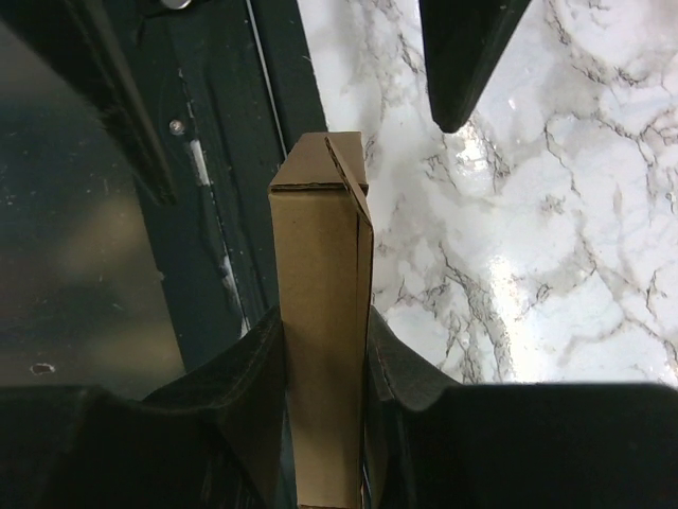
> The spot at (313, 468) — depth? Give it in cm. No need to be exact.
14
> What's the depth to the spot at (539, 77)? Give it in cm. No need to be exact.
28
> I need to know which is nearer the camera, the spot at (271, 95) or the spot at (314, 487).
spot at (314, 487)
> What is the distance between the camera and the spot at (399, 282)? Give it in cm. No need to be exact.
31
